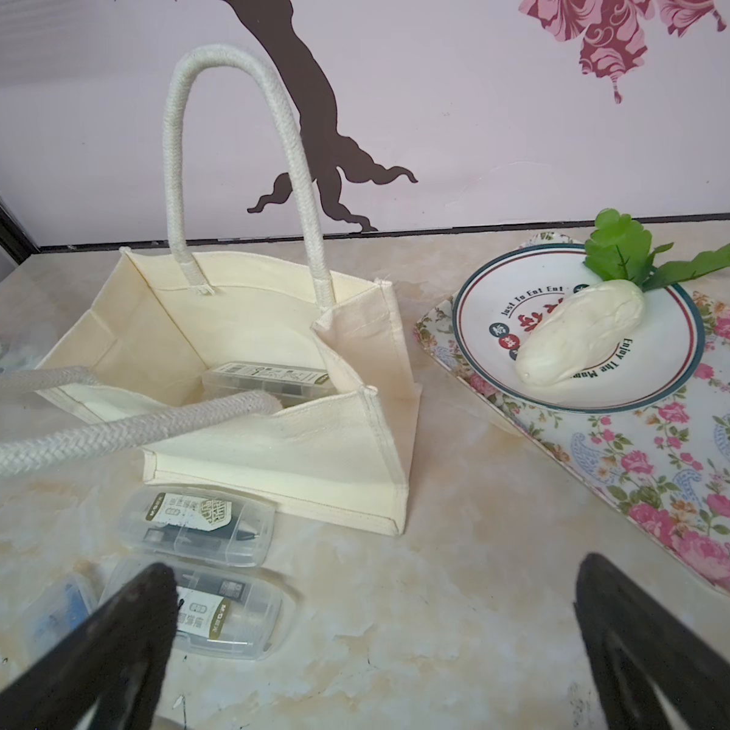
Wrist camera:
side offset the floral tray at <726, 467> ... 0.242 meters to the right
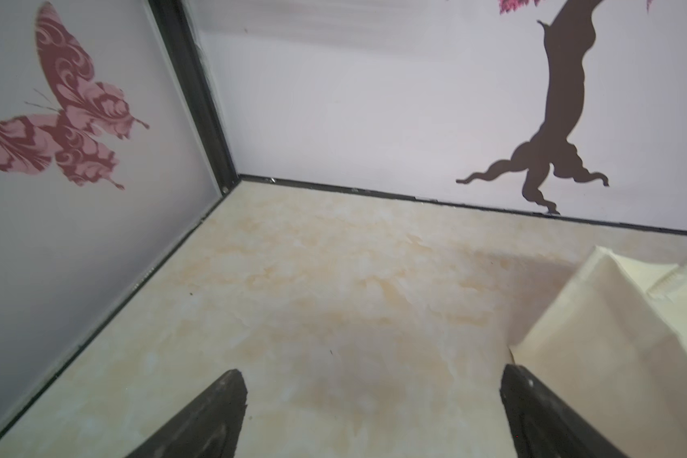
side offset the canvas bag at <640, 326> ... 0.168 meters to the right
